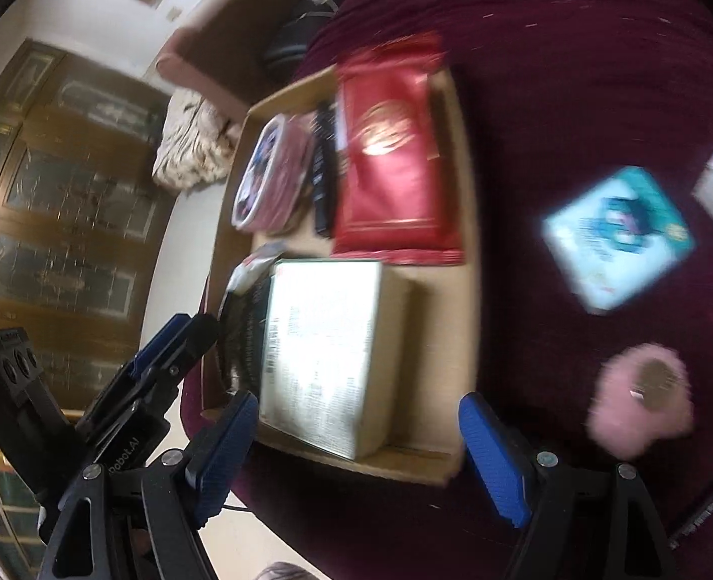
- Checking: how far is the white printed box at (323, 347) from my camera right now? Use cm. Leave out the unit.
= 15.3
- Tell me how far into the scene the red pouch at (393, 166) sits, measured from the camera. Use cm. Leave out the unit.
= 17.0
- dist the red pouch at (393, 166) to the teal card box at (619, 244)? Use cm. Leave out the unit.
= 13.2
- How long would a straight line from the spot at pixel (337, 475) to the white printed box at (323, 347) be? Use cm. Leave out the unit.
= 10.3
